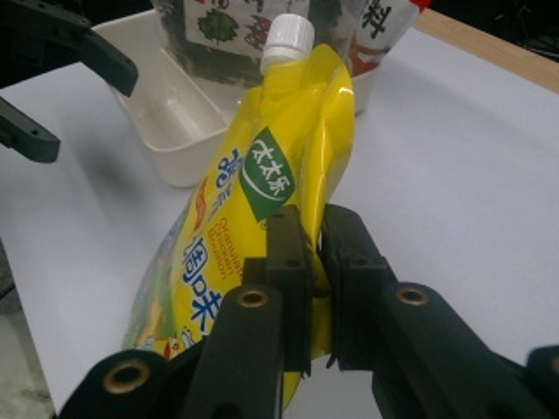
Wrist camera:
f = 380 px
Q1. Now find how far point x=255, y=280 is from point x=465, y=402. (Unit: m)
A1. About 0.044 m

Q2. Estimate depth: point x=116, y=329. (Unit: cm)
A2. About 24.7 cm

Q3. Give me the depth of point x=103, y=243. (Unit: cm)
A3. About 29.1 cm

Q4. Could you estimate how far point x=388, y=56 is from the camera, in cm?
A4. About 43.9 cm

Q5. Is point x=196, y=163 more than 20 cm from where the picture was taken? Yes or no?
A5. Yes

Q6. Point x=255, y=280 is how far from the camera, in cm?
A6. About 8.0 cm

